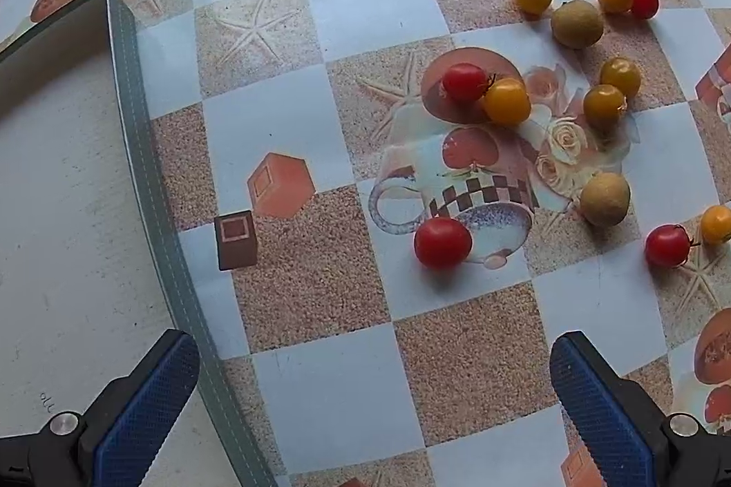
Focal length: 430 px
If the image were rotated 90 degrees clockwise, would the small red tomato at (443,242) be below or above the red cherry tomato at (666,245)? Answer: above
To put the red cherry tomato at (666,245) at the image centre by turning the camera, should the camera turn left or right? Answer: right
